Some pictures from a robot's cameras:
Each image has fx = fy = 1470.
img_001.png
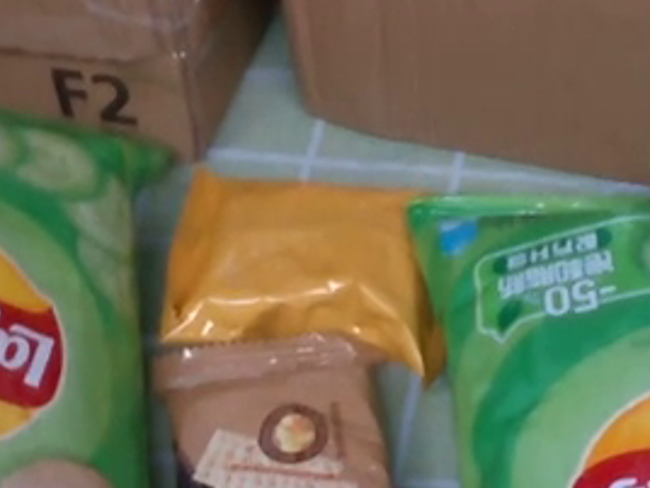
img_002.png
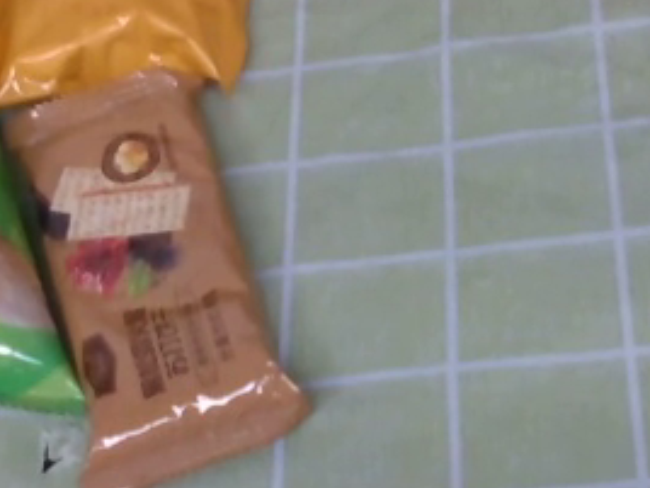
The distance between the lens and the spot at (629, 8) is 0.46 m.
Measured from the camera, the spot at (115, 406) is 0.39 m away.
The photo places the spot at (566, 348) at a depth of 0.39 m.
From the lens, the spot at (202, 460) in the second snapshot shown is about 0.39 m away.
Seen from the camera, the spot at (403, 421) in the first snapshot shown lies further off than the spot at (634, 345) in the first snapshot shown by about 0.06 m.
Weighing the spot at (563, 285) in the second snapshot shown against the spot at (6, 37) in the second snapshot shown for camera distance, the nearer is the spot at (563, 285) in the second snapshot shown.
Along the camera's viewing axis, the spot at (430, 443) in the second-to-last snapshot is 0.39 m out.
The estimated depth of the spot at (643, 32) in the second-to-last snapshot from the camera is 0.41 m.
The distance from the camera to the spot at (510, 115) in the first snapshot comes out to 0.45 m.
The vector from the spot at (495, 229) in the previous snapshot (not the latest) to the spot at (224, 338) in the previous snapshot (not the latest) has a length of 0.08 m.
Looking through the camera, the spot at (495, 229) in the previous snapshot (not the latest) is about 0.39 m away.
